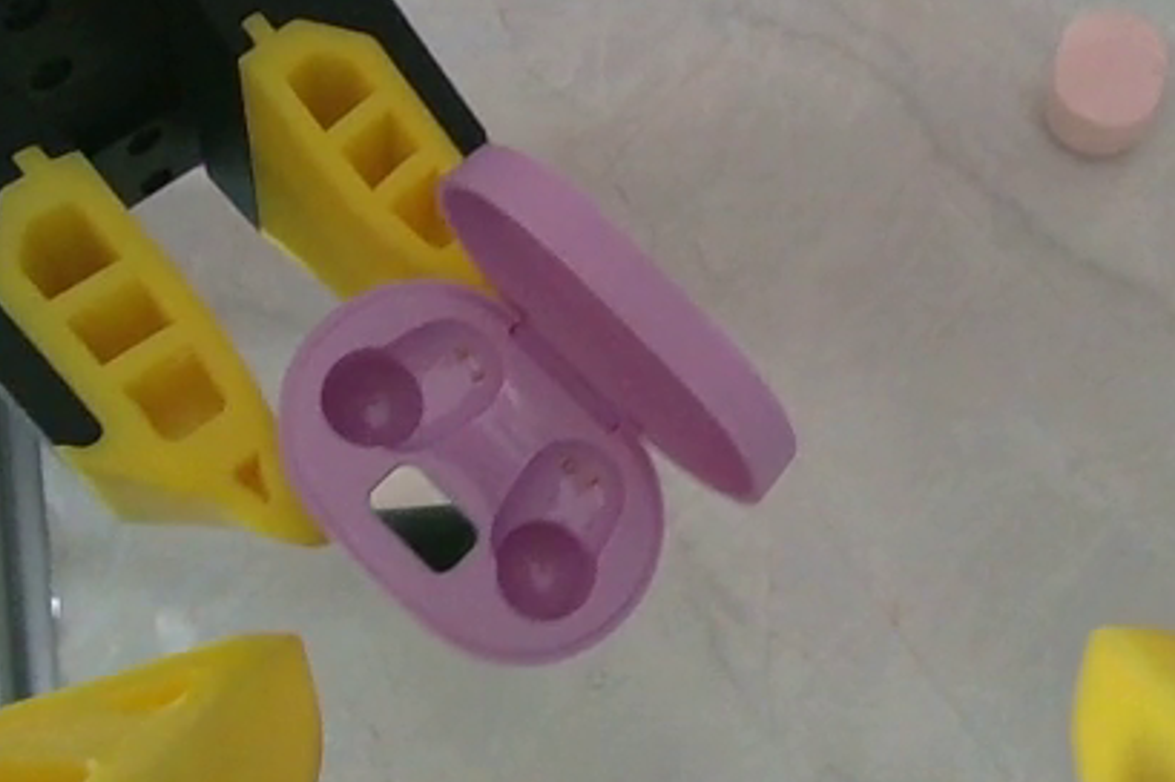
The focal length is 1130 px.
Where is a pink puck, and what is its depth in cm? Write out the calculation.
Position in the image: (1110, 58)
Edge pixels: (1093, 157), (1121, 14)
Span in the image = √((1121 − 1093)² + (157 − 14)²) = 146 px
Physical span ≈ 5.9 cm
Depth = focal length × physical span ÷ span in the image = 1130 × 5.9 ÷ 146 = 45.7 cm
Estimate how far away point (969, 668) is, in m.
0.344
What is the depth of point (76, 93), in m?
0.174
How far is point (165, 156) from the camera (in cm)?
20.4
